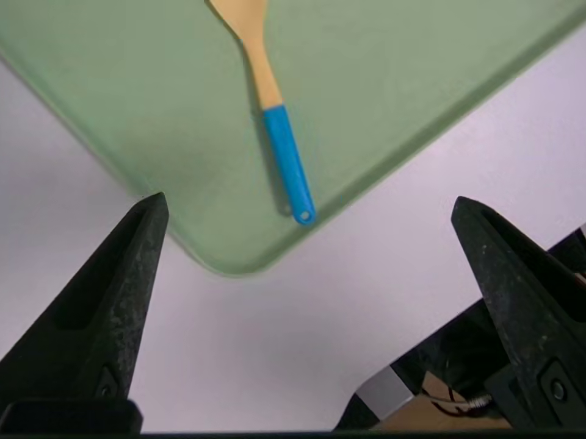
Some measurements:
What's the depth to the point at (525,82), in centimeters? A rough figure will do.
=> 27 centimeters, roughly.
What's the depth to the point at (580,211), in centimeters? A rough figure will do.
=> 31 centimeters, roughly.
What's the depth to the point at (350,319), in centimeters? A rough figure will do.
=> 31 centimeters, roughly.
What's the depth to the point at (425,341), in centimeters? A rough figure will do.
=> 32 centimeters, roughly.
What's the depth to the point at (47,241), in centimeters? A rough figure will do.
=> 25 centimeters, roughly.
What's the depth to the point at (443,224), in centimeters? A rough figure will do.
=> 29 centimeters, roughly.
